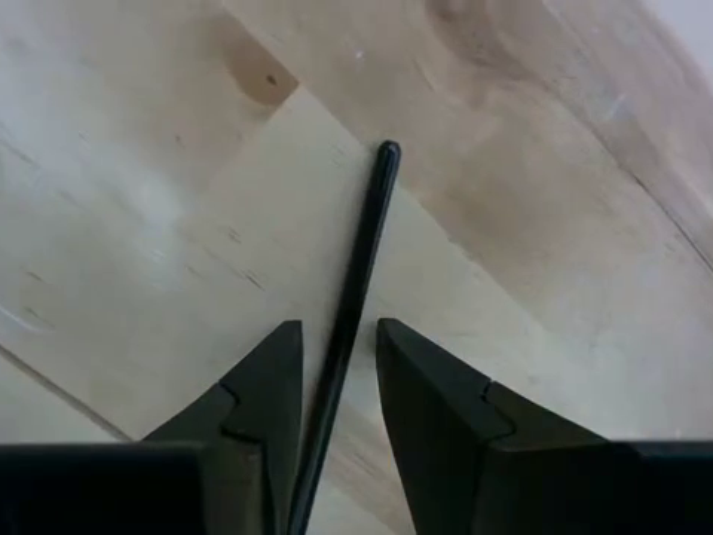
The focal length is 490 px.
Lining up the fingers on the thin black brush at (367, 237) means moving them 3 mm to the right and 25 mm up.
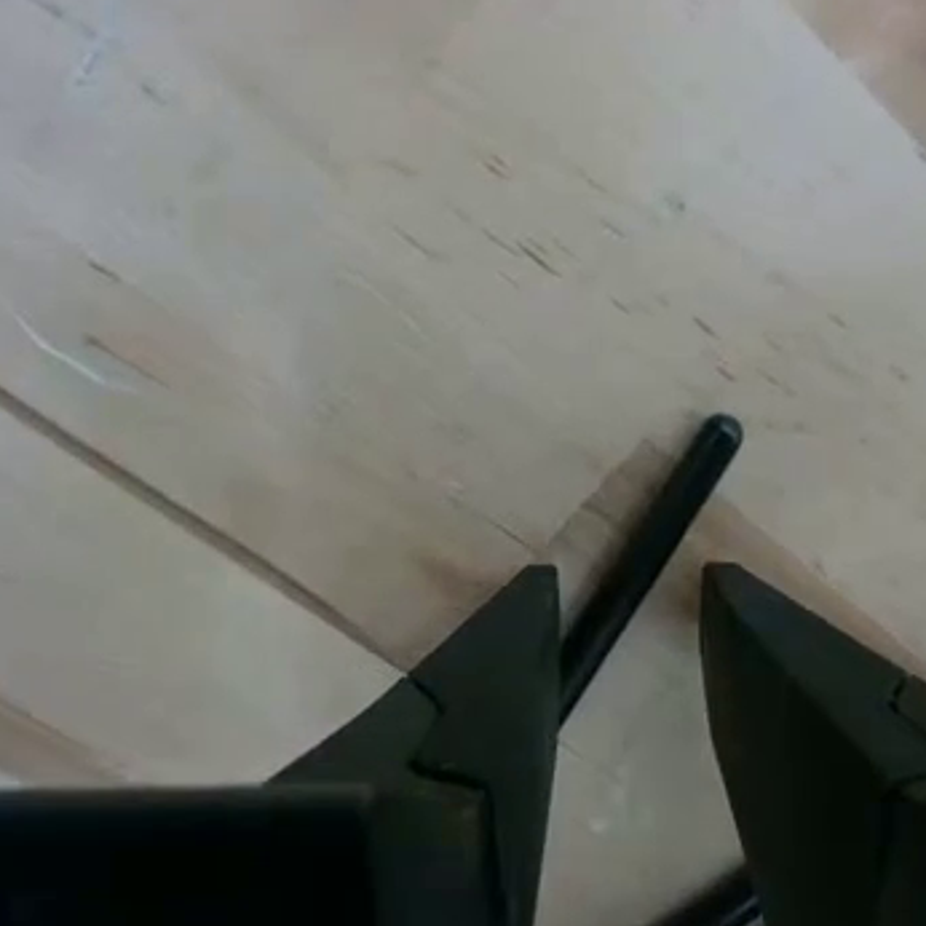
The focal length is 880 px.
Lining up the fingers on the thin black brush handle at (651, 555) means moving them 0 mm to the left and 8 mm up.
